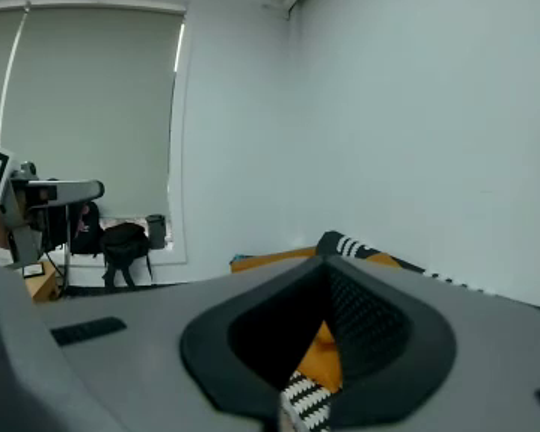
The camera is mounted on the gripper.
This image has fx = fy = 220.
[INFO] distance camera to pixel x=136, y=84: 161 centimeters.
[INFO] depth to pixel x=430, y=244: 75 centimeters.
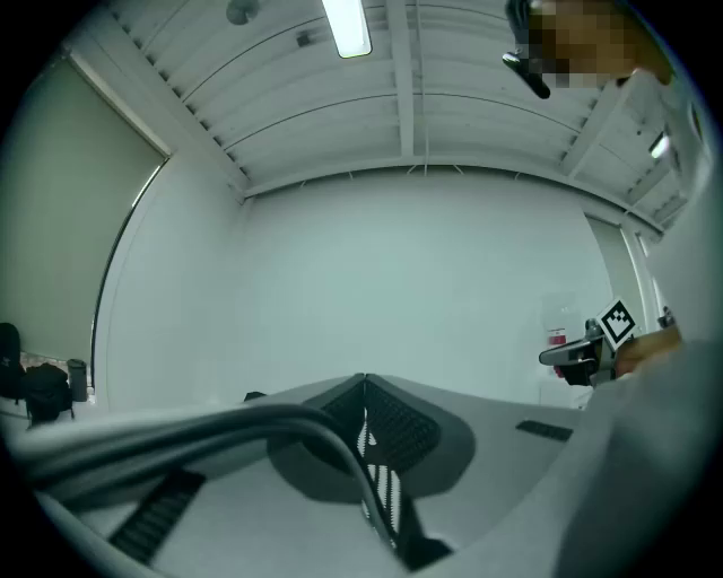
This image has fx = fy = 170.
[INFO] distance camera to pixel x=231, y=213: 154 centimeters.
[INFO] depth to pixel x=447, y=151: 119 centimeters.
